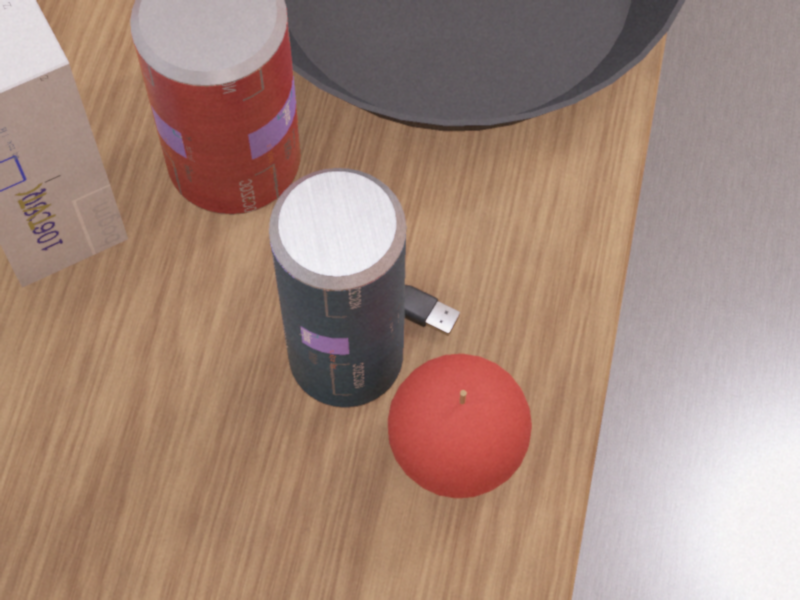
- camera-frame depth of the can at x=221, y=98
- 64.5 centimetres
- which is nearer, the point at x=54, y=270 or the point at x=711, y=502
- the point at x=54, y=270
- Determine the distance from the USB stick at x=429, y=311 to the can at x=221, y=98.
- 14.3 centimetres
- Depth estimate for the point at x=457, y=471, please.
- 64.1 centimetres
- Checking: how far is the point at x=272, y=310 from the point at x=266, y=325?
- 0.8 centimetres
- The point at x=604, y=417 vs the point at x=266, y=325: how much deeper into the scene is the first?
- 97.3 centimetres
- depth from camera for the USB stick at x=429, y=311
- 71.2 centimetres
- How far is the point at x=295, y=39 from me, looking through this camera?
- 78.1 centimetres
